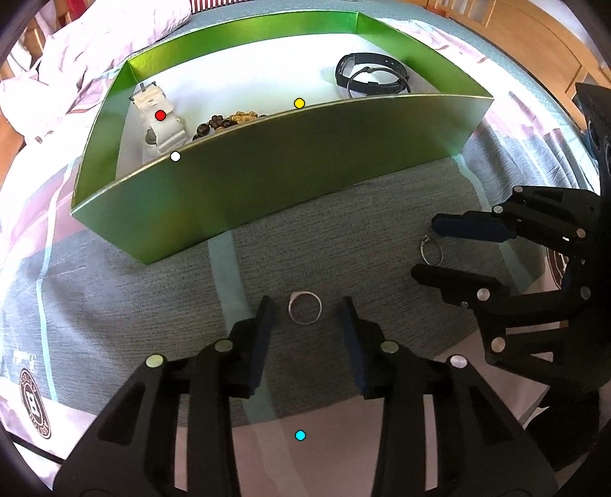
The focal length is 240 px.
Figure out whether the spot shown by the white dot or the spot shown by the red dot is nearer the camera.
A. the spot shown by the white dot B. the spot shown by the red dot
A
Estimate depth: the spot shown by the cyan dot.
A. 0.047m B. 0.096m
B
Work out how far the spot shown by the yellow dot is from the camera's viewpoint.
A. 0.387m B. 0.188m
B
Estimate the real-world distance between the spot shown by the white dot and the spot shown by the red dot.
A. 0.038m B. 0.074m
B
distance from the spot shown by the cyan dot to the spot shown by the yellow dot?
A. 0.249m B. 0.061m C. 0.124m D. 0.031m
A
